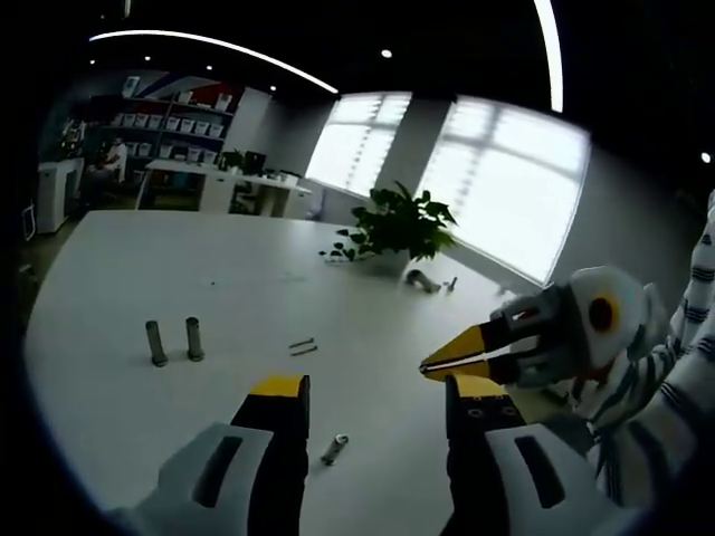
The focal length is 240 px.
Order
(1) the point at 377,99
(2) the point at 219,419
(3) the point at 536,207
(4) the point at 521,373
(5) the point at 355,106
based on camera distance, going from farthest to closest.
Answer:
1. (5) the point at 355,106
2. (1) the point at 377,99
3. (3) the point at 536,207
4. (2) the point at 219,419
5. (4) the point at 521,373

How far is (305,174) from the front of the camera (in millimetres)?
3989

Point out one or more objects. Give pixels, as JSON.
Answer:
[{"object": "paired pins", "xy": [156, 343]}]

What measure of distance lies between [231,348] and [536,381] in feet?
1.263

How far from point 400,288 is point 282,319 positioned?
501mm

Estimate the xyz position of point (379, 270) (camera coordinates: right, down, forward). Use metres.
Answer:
(0.020, -0.008, 0.934)

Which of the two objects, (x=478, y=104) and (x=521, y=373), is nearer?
(x=521, y=373)

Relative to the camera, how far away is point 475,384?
0.088m

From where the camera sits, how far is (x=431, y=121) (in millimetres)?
2450

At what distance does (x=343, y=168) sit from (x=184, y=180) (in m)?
3.061

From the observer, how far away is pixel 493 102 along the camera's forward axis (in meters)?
1.975

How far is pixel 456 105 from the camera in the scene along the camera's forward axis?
2285 mm

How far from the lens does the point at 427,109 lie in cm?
247.1

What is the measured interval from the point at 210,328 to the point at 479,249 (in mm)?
2419

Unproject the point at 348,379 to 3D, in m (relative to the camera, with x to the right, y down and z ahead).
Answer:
(-0.043, 0.173, 0.355)

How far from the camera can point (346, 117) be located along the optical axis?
3413 mm

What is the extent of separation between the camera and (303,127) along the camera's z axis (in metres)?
4.060

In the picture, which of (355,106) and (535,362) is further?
(355,106)
